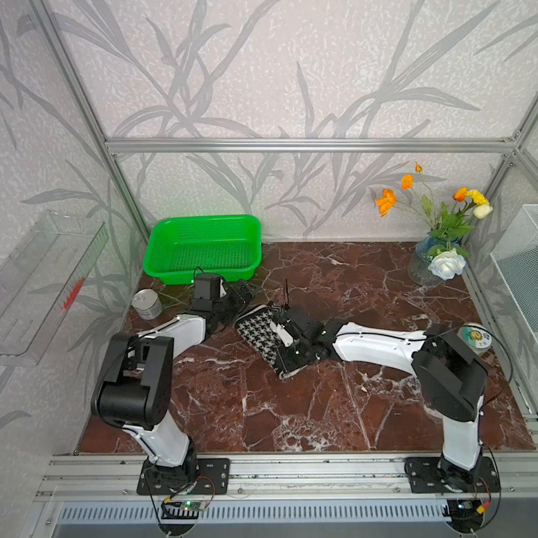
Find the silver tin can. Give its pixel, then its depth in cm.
(148, 305), 98.3 cm
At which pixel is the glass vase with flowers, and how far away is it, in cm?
(440, 256), 83.1 cm
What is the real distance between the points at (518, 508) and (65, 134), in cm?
137.0
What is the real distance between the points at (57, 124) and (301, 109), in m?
0.61
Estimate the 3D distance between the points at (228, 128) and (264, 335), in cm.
59.4
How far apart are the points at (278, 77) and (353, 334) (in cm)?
67.0
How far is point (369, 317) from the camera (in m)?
1.04
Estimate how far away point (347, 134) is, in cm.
96.6
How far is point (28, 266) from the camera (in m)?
0.72
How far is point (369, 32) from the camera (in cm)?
77.5
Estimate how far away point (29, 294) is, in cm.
72.0
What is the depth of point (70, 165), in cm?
84.7
